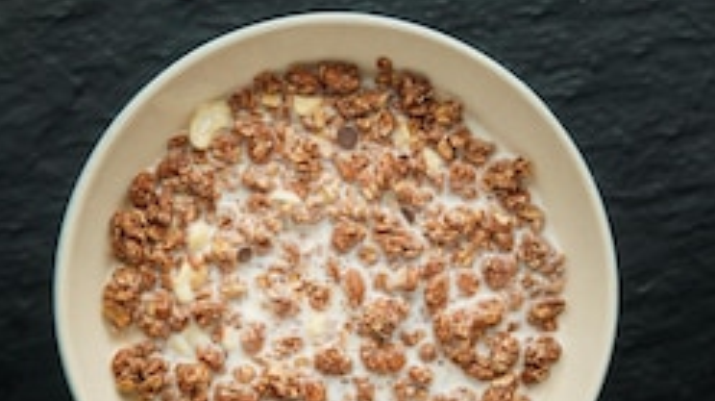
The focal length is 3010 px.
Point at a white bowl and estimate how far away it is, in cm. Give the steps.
Pixel: (494, 122)
Opposite edges: (67, 364), (604, 226)
Span in the image = √((604 - 67)² + (364 - 226)²) = 554 px
Physical span ≈ 16.7 cm
Depth = focal length × physical span / span in the image = 3010 × 16.7 / 554 = 90.7 cm
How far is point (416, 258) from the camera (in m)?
0.93
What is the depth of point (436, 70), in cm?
91.7
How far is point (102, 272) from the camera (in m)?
0.92
